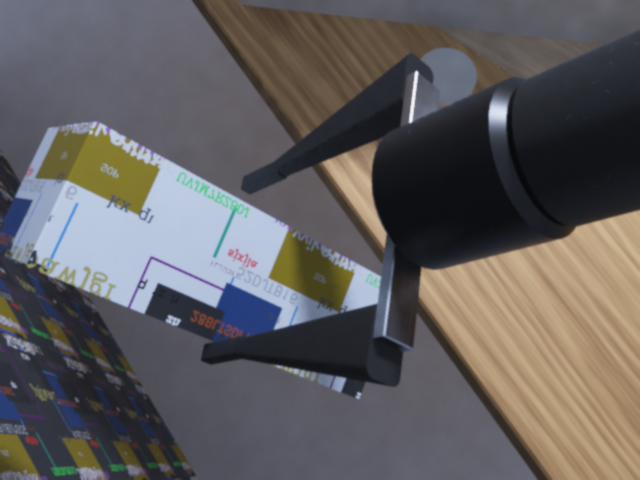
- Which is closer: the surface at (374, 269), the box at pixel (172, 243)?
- The box at pixel (172, 243).
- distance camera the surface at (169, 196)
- ~333 mm.
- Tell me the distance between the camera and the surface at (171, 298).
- ~338 mm.
